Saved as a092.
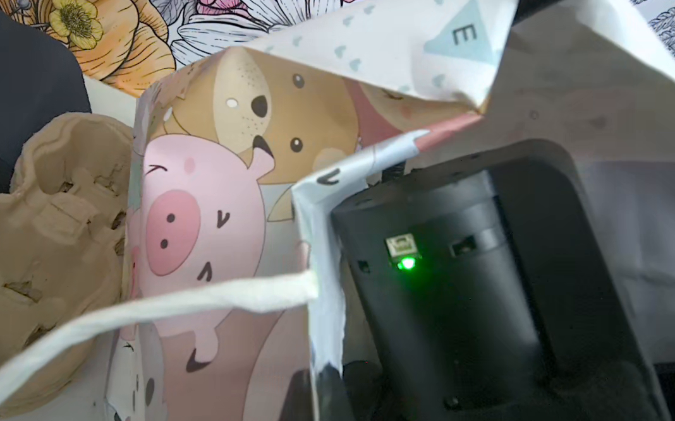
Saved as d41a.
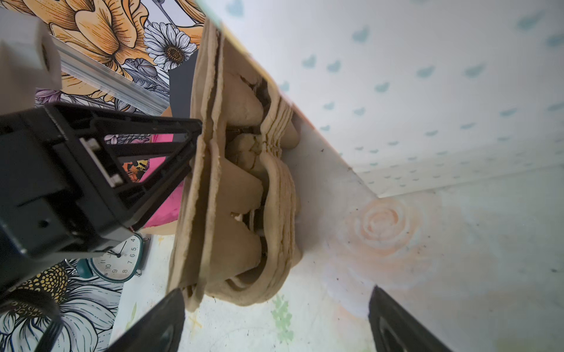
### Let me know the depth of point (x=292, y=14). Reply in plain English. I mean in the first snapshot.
It's roughly 510 millimetres from the lens.

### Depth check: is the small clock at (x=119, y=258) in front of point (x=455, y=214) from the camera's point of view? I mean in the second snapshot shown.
no

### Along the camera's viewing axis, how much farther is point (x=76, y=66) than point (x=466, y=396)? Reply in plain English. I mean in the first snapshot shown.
The gap is 251 millimetres.

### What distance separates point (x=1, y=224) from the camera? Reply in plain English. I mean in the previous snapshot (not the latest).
Approximately 248 millimetres.

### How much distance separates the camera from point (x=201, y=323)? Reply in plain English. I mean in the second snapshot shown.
Close to 238 millimetres.

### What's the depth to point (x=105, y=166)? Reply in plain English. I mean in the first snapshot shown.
349 millimetres or so.

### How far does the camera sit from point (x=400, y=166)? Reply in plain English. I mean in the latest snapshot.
97 millimetres from the camera.

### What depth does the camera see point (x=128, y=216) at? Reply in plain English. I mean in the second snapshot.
Maybe 98 millimetres.

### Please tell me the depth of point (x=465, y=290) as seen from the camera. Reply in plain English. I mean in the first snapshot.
That's 105 millimetres.

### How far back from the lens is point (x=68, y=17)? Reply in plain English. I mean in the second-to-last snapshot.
466 millimetres, roughly.

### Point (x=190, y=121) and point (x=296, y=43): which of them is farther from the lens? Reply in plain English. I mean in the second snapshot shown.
Probably point (x=190, y=121).

